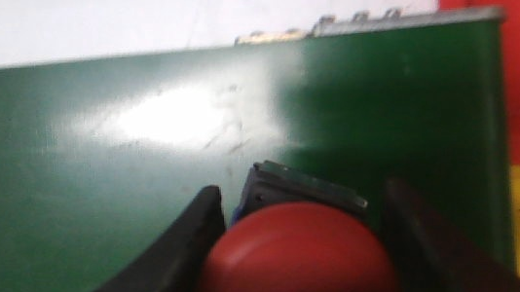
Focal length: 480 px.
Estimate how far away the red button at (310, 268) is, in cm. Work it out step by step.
Actual size ≈ 3.2 cm
Edge pixels: (204, 268), (392, 268)
Size in the image = 392 - 204 = 188 px
Distance from the camera = focal length · actual size / size in the image = 480 · 3.2 / 188 = 8.2 cm
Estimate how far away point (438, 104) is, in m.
0.194
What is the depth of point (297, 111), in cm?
19.7
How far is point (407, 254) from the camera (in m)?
0.091
